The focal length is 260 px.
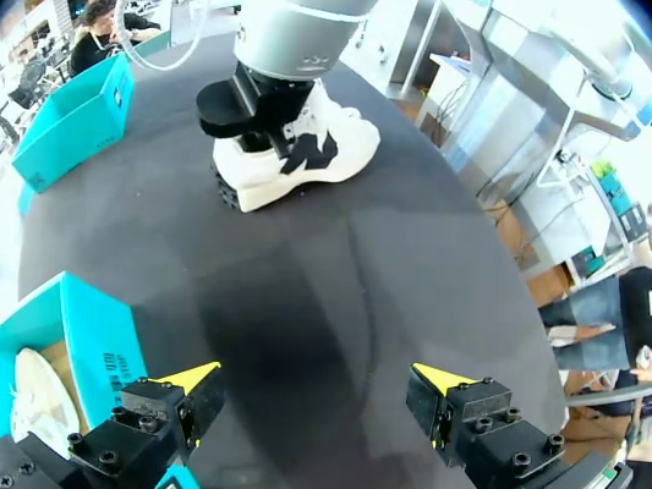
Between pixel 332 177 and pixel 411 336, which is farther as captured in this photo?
pixel 332 177

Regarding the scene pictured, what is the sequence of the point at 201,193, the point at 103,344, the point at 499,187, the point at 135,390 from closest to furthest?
1. the point at 135,390
2. the point at 103,344
3. the point at 201,193
4. the point at 499,187

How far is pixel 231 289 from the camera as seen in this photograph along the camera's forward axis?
319 millimetres

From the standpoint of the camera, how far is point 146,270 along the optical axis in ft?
1.011

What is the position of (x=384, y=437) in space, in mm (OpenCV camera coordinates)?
(79, 243, 258)

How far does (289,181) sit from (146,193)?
0.256 metres

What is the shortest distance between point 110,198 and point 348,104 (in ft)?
1.773

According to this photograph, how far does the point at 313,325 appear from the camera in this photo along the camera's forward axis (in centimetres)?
31.4

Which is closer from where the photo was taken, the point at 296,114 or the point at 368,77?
the point at 296,114

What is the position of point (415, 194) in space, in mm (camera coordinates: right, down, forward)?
(160, -91, 441)

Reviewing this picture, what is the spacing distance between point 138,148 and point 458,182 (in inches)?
26.31

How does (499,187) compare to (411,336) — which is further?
(499,187)

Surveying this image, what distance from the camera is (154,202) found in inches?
14.16

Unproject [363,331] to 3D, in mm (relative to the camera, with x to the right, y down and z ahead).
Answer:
(50, 112, 319)

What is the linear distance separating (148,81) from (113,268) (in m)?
0.650

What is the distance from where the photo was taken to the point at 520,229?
0.958m

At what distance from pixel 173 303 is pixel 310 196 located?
25.8 centimetres

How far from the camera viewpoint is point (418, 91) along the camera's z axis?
2.048 metres

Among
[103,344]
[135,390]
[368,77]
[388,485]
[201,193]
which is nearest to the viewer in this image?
[135,390]

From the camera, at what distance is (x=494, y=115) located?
558mm

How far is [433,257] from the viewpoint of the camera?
388 millimetres

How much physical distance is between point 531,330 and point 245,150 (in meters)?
0.570

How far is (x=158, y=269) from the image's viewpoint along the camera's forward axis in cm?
31.2
